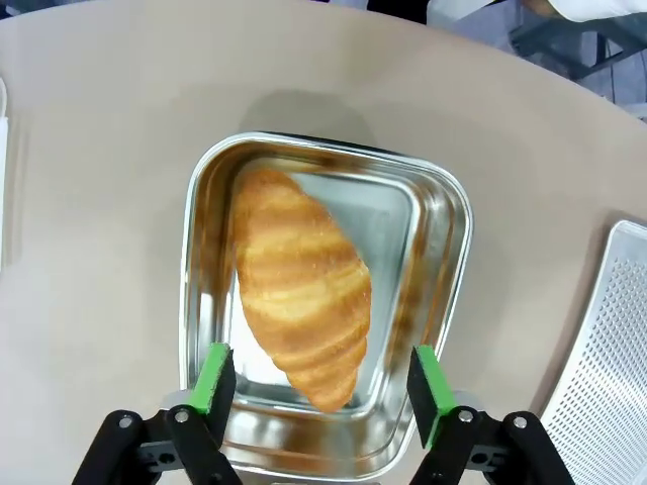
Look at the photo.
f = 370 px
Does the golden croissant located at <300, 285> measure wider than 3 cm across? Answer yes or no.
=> Yes
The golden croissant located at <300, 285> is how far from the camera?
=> It's 17.0 cm away.
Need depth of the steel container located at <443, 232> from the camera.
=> Around 17.7 cm.
